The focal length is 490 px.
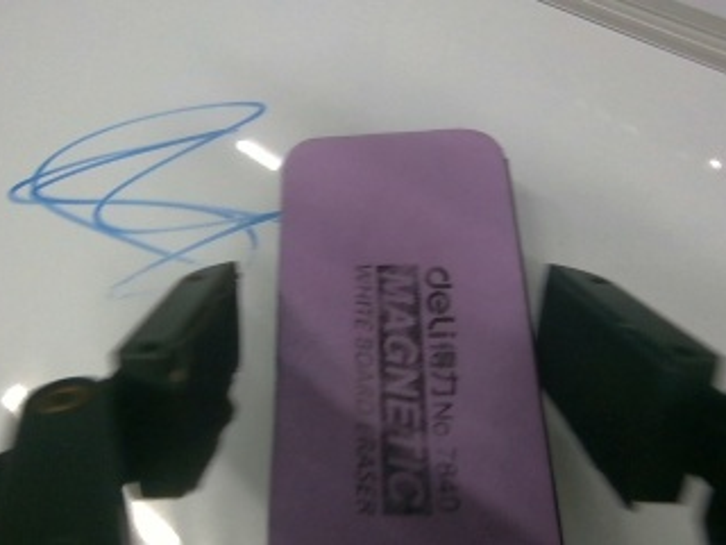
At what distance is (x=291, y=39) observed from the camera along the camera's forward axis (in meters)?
0.16

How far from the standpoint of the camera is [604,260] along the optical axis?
131 mm

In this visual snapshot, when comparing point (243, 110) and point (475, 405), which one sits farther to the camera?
point (243, 110)

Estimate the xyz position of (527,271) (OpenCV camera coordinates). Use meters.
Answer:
(0.043, 0.000, 0.131)

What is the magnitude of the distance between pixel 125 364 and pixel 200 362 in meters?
0.01

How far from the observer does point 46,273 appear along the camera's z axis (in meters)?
0.14

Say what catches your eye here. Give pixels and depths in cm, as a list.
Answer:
- blue scribble (141, 185): 14.5 cm
- purple eraser (416, 341): 8.7 cm

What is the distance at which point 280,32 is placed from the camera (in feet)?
0.53

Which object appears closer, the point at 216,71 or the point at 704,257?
the point at 704,257

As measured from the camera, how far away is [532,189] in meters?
0.14

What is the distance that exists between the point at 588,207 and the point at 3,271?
0.17m

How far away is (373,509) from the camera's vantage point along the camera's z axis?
3.07 inches

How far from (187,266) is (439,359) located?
0.08 metres

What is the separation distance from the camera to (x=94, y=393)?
62 millimetres

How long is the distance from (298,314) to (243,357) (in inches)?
1.61

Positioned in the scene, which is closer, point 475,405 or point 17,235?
point 475,405

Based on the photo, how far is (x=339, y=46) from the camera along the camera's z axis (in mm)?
159

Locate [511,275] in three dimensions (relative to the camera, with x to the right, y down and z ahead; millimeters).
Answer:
(27, 1, 93)
